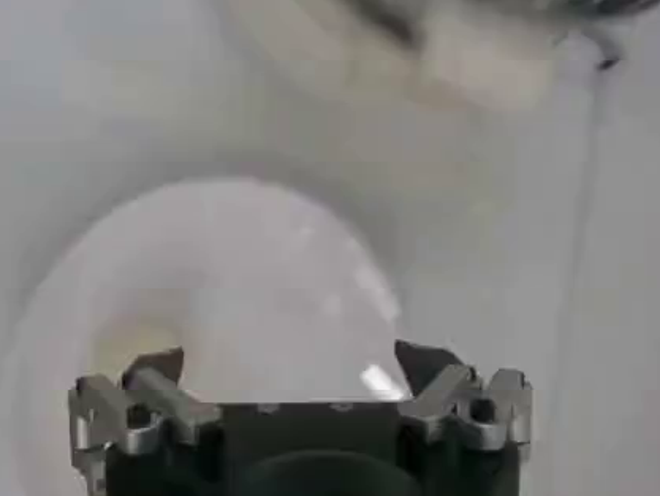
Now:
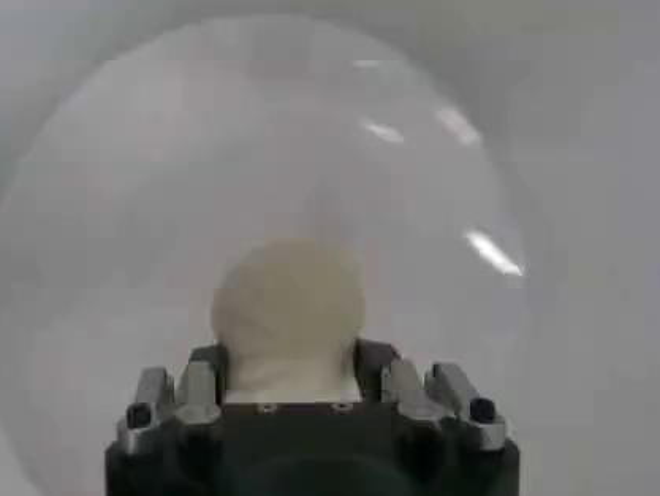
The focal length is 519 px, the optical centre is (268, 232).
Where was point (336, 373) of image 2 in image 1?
hidden
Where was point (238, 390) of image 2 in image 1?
hidden
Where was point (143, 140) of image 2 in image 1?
[139, 254]
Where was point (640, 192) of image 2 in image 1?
[507, 318]
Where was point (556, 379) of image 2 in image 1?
hidden
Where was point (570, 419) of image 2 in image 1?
hidden
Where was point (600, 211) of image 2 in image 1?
[475, 330]
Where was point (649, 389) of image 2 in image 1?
hidden
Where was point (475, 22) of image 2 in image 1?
[394, 184]
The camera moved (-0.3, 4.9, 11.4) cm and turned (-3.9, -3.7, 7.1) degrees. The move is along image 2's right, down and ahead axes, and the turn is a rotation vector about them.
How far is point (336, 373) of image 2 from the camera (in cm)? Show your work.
In image 1: hidden, so can't triangulate
Depth by eye ≈ 18.5 cm
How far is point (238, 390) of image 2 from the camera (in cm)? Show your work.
In image 1: hidden, so can't triangulate
Depth by eye ≈ 17.9 cm
